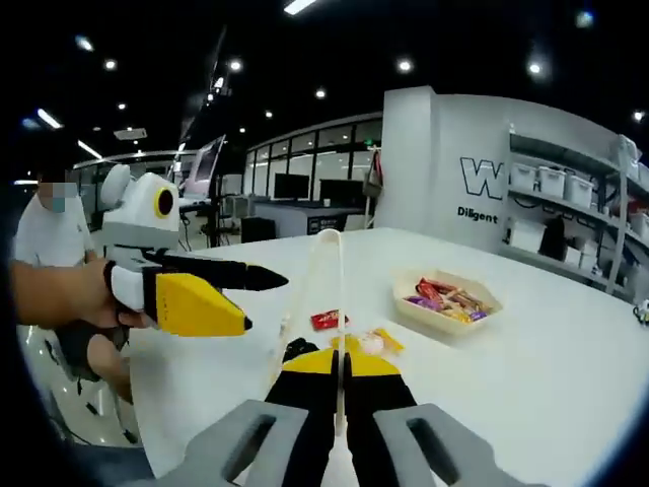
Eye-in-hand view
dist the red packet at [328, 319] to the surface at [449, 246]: 83.7 centimetres.
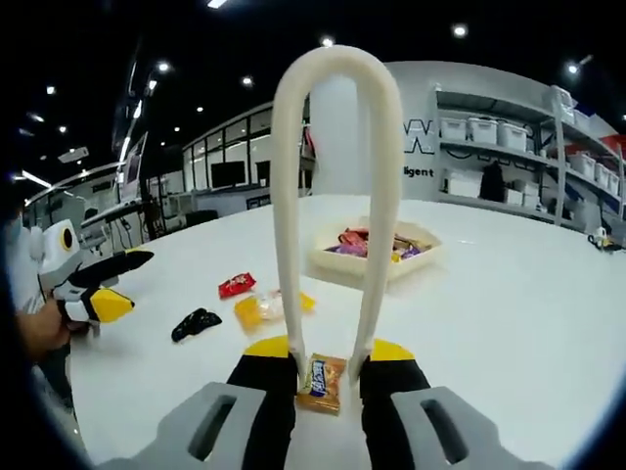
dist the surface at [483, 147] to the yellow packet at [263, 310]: 213.1 centimetres.
